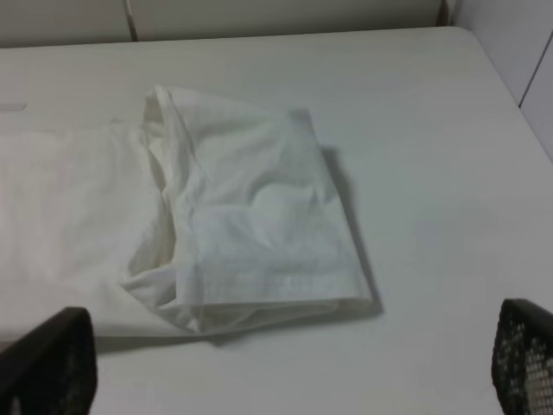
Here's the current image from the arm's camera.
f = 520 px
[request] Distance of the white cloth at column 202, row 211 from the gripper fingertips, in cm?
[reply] About 33 cm.
